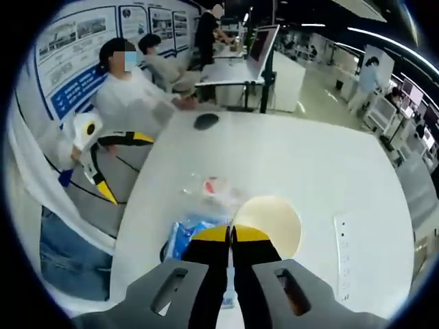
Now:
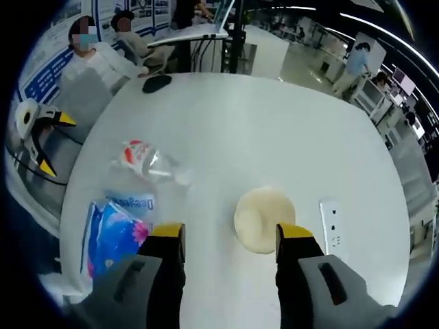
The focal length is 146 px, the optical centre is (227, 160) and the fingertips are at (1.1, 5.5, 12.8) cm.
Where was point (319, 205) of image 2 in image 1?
[334, 219]
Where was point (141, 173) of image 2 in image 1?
[220, 199]
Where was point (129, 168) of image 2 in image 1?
[210, 196]
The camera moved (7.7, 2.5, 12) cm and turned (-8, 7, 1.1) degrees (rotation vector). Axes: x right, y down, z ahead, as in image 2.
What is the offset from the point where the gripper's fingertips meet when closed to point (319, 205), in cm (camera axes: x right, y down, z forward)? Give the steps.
Same point in image 1: (334, 219)
Lens distortion: too large to triangulate
Depth by eye ≈ 22.3 cm
Right of the camera ≈ 17.3 cm
Down from the camera ≈ 8.5 cm
Offset = (right, down, depth) - fingertips = (17.3, 8.5, 22.3) - (1.1, 5.5, 12.8) = (16.2, 3.0, 9.5) cm
Between the fingers? no
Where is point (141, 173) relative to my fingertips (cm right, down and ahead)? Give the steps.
Same point in image 1: (220, 199)
Lens distortion: too large to triangulate
Depth by eye ≈ 18.4 cm
Right of the camera ≈ -12.4 cm
Down from the camera ≈ 1.9 cm
Offset = (right, down, depth) - fingertips = (-12.4, 1.9, 18.4) - (1.1, 5.5, 12.8) = (-13.5, -3.6, 5.6) cm
Between the fingers? no
